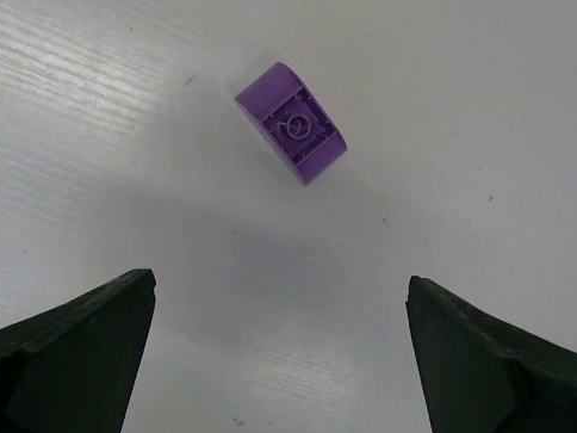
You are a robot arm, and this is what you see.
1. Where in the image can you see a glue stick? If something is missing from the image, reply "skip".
skip
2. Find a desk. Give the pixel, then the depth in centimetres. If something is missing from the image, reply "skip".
(535, 97), 30.4 cm
